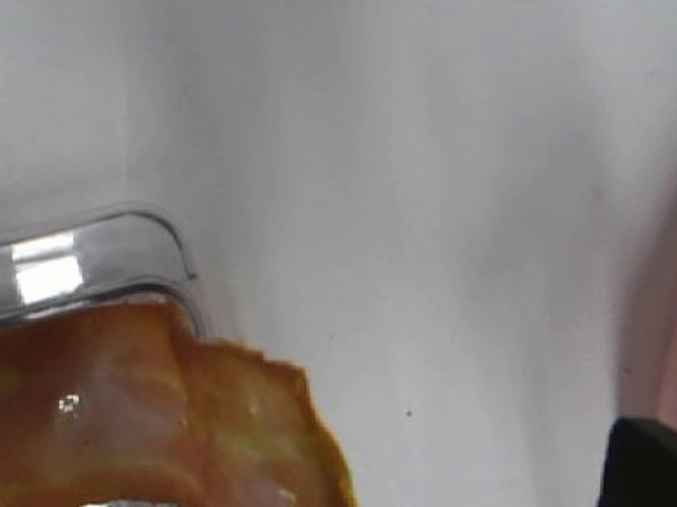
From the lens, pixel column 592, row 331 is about 0.214 m away.
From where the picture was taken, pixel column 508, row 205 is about 0.205 m away.
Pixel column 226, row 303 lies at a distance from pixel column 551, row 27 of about 0.097 m.
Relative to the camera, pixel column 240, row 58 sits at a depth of 0.189 m.
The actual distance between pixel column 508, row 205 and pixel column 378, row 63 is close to 0.045 m.
